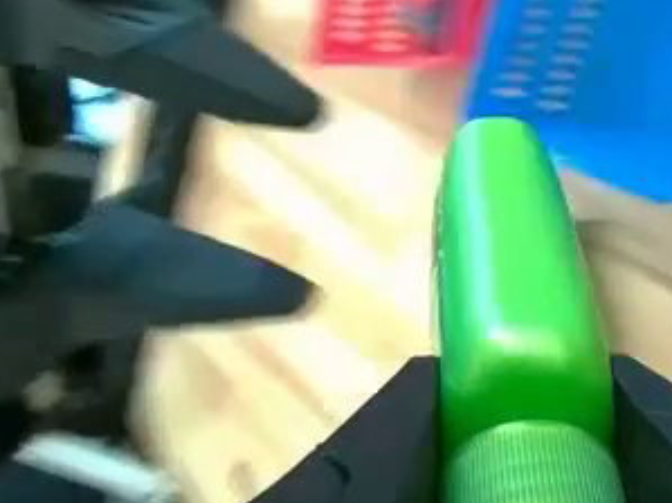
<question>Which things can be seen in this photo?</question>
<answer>A green bottle-like object with a ridged end, black gripper fingers, and red and blue plastic items with slots are in view.</answer>
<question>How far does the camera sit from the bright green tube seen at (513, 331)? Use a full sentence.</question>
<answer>The distance between the lens and the bright green tube seen at (513, 331) is 9 centimeters.</answer>
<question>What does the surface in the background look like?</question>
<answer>It is a light wooden surface with visible grain.</answer>
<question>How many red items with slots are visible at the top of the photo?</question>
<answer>Just one</answer>
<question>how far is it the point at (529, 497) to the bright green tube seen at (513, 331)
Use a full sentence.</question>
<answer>Between the point at (529, 497) and the bright green tube seen at (513, 331), the distance is 2 centimeters.</answer>
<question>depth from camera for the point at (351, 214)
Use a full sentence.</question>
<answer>The estimated depth of the point at (351, 214) from the camera is 46 centimeters.</answer>
